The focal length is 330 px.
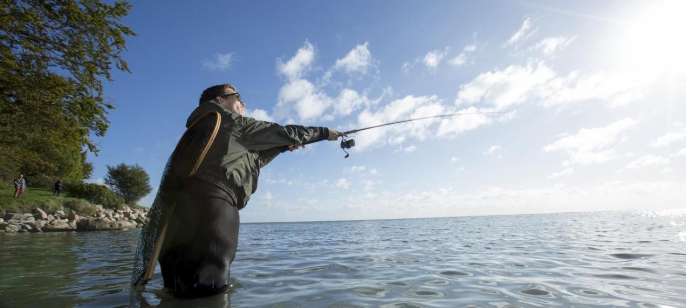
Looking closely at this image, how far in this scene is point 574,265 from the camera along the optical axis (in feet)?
19.9

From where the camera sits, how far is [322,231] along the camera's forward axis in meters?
24.4

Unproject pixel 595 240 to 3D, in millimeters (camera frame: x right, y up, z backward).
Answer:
(8375, -2849, -11023)

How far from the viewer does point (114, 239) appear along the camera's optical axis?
14664mm

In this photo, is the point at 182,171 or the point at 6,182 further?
the point at 6,182

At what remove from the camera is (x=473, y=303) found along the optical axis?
3.57 m

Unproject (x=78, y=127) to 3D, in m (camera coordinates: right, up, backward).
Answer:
(-10.94, 1.09, -13.76)

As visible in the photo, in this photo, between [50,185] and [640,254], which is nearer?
[640,254]

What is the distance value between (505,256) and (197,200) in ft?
22.4

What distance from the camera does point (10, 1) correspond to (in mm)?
10398

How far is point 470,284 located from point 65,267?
7.38 meters

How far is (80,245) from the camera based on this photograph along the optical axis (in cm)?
1155

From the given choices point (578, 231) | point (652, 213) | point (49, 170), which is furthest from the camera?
point (652, 213)

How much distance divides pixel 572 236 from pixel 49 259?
1637 centimetres

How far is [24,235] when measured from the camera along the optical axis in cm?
1789

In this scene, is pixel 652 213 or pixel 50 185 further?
pixel 652 213

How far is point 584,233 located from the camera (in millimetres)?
14148

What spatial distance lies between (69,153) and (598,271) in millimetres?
56461

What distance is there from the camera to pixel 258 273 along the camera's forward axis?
577 cm

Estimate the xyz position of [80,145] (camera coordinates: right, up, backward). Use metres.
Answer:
(-11.46, 0.36, -14.49)

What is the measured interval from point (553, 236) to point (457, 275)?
33.8ft

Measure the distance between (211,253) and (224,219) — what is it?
1.15 feet

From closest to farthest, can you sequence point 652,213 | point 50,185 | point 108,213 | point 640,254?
point 640,254
point 108,213
point 50,185
point 652,213
